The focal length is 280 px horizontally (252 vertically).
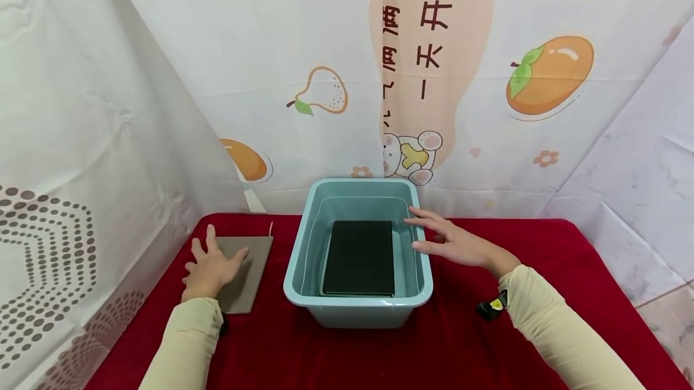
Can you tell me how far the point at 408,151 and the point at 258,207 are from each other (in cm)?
43.0

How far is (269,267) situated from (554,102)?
691mm

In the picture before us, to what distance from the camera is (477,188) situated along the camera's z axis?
2.180ft

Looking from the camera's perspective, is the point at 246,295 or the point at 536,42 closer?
the point at 536,42

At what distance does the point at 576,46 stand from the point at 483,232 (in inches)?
18.71

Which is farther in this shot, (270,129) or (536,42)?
(270,129)

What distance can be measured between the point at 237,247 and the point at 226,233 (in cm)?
6.4

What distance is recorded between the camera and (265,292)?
611 mm

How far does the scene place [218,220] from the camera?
77.7 centimetres

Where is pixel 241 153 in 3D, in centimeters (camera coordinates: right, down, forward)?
(-22.8, -9.9, 63.6)

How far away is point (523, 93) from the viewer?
497 millimetres

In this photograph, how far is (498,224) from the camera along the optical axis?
0.738 meters

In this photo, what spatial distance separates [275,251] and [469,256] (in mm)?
447

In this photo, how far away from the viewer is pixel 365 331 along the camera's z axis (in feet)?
1.726

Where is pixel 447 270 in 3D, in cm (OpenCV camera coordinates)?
(22.2, 18.4, 61.2)

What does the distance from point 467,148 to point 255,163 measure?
0.469m

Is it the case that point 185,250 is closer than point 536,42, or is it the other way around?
point 536,42

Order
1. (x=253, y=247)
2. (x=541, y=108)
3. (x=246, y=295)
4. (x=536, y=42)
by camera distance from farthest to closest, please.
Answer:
1. (x=253, y=247)
2. (x=246, y=295)
3. (x=541, y=108)
4. (x=536, y=42)

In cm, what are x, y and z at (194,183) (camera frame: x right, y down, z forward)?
(-37.4, -3.0, 73.2)

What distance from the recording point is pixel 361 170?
644 mm

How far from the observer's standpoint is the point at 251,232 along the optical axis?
0.738m

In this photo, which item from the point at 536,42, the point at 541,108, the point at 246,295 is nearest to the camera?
the point at 536,42

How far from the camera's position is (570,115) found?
0.512m
